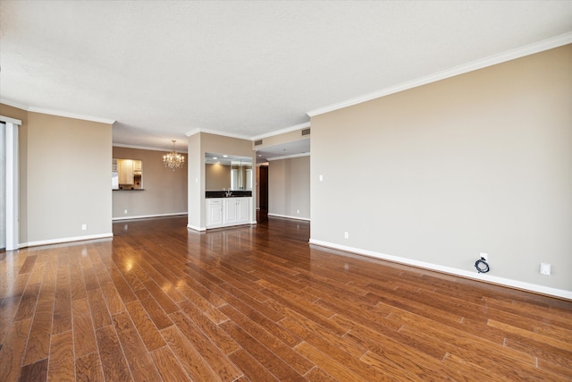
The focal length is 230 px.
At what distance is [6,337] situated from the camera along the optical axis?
5.84 ft

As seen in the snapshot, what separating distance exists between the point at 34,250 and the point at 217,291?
13.5ft

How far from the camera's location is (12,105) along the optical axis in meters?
4.21

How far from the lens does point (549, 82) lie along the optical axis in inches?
99.0

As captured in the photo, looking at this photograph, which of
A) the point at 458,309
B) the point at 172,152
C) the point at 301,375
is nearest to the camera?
the point at 301,375

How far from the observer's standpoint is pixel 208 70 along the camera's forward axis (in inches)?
121

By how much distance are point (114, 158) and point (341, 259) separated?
8.26m

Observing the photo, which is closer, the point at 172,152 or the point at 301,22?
the point at 301,22

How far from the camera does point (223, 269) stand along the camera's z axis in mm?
3314

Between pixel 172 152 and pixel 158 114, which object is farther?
pixel 172 152

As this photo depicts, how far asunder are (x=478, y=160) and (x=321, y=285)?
98.3 inches

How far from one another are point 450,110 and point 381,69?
108 cm

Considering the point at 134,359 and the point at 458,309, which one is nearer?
the point at 134,359

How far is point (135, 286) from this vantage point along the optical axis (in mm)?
2725

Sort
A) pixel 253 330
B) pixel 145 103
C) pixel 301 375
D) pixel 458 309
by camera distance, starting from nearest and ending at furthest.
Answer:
pixel 301 375 → pixel 253 330 → pixel 458 309 → pixel 145 103

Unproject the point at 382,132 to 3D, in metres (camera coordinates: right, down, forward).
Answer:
(1.56, -0.94, 3.77)

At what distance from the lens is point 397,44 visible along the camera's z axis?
253 centimetres

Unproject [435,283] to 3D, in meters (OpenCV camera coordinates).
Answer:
(1.84, 1.13, 2.86)

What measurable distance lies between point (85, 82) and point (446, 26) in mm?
4668

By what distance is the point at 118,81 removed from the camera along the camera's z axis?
340cm

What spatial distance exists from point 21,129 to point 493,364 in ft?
24.1

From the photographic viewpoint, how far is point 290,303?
92.1 inches

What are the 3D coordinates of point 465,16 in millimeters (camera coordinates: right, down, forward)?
(1636, -1591, 2123)
